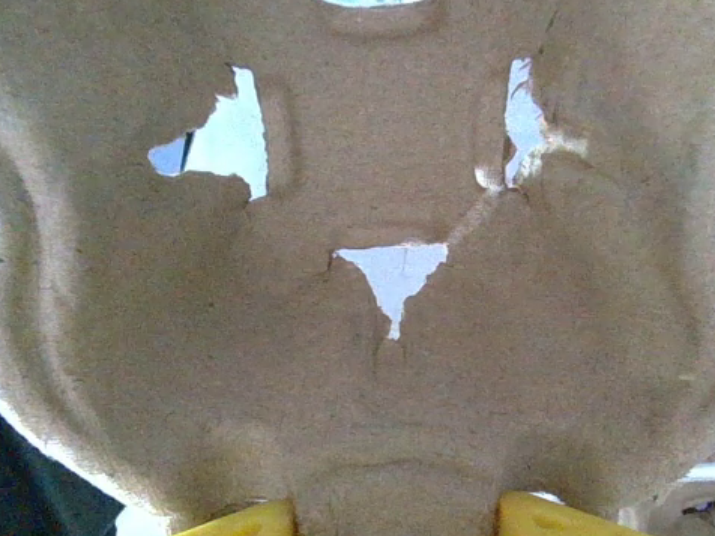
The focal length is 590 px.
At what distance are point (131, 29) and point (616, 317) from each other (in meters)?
0.08

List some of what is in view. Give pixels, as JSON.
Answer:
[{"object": "tray", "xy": [389, 245]}]

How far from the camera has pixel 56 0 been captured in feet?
0.22

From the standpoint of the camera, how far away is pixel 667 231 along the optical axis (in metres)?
0.07

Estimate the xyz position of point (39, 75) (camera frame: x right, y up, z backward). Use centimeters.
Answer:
(-3.5, 2.1, -6.8)

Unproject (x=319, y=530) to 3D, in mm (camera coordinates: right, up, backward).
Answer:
(-5, -37, -80)

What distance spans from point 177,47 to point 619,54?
0.185 feet

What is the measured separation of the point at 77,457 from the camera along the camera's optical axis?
8.0 cm

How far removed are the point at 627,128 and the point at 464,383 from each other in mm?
42

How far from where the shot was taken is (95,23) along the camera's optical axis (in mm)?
72

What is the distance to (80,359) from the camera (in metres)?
0.08

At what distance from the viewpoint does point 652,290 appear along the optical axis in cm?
7.8

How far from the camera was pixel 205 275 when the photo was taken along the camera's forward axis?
91 millimetres

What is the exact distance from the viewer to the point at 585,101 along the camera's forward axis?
0.08 m
